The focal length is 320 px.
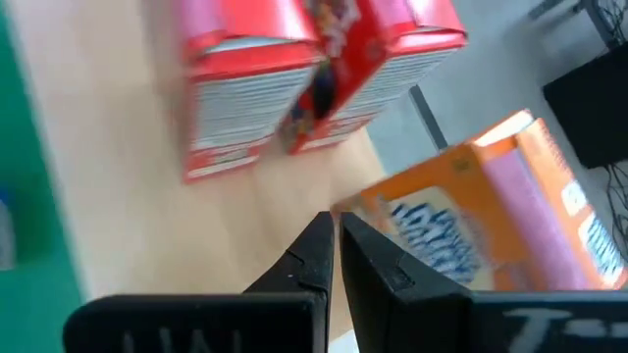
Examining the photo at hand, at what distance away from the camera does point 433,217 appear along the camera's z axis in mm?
136

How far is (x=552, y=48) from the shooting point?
2.237 metres

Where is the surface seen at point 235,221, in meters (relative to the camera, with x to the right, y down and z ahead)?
(-0.046, 0.029, 0.193)

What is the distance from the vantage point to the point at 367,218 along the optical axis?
18.0 centimetres

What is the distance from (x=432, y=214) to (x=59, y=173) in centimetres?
18.9

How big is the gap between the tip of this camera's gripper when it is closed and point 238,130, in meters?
0.057

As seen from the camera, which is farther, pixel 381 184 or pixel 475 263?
pixel 381 184

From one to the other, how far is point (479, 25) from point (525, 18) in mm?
523

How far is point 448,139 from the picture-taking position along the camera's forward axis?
1628mm

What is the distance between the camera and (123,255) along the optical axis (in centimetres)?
16.8

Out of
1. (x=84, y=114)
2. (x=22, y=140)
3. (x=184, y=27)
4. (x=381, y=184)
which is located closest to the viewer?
(x=184, y=27)

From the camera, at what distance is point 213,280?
0.179 m

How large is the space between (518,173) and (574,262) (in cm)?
3.3

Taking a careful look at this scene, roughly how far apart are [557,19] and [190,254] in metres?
3.167

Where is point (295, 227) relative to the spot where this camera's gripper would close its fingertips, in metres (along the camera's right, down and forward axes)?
(-0.021, 0.017, 0.096)

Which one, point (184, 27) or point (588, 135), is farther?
point (588, 135)

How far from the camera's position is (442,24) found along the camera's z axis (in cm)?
12.0

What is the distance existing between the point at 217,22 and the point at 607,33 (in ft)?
9.925

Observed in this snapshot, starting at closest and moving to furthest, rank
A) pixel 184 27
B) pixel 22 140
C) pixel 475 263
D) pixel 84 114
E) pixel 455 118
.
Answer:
pixel 184 27 → pixel 475 263 → pixel 84 114 → pixel 22 140 → pixel 455 118

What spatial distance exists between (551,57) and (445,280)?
9.259 feet

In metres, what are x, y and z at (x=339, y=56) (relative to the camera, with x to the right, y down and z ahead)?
(0.012, -0.050, 0.138)

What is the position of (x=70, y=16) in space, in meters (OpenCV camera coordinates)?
(-0.148, -0.096, 0.193)

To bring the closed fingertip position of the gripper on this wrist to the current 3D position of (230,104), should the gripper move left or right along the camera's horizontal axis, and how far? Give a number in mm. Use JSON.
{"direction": "left", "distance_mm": 37}

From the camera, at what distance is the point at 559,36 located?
2.315 m

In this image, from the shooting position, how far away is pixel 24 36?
0.594 feet

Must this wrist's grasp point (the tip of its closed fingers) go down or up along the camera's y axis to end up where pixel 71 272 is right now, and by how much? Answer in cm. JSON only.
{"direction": "down", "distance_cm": 6.8}

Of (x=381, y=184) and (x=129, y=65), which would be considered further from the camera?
(x=129, y=65)
